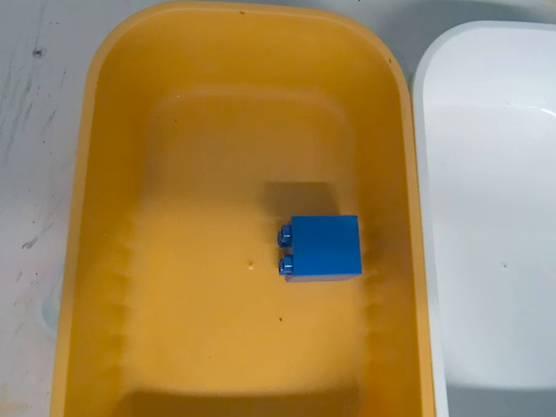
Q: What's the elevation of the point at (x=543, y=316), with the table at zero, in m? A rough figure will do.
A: 0.00 m
